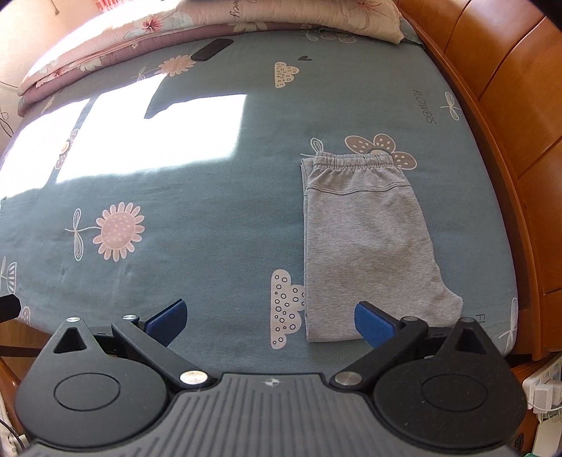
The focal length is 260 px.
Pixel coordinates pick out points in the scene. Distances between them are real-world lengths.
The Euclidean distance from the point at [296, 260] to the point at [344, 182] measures 170 millimeters.
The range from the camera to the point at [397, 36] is 618 millimeters.
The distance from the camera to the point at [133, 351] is 69 millimeters.
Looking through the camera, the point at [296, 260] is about 448 millimeters away.
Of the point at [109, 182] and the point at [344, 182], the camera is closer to the point at [344, 182].
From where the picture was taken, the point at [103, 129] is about 632 millimeters away.
